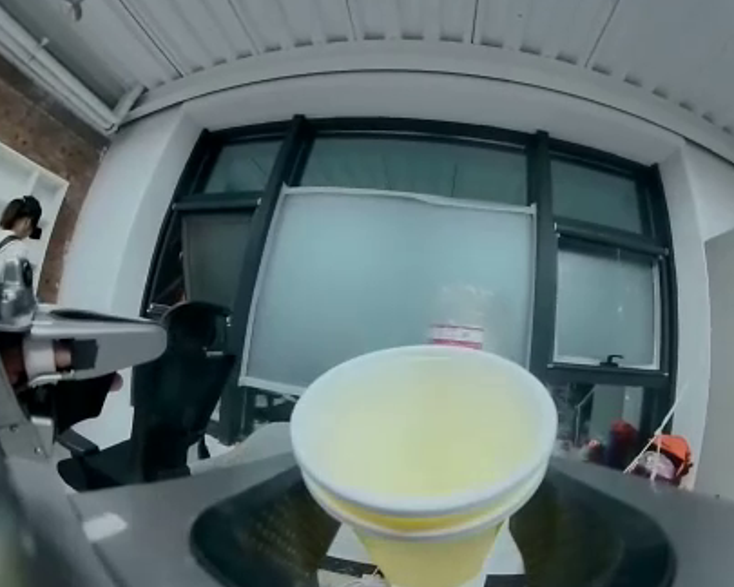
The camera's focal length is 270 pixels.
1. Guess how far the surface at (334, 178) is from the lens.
The surface at (334, 178) sits about 1.86 m away.
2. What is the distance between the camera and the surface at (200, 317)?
About 0.88 m.
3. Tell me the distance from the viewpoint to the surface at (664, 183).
1.12 m from the camera.
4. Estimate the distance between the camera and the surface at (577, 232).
Looks like 1.24 m.
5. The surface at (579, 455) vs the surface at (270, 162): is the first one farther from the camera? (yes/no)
No.
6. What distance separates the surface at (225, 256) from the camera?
1.82 m or so.
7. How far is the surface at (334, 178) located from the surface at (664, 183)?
Best guess: 2.32 m.
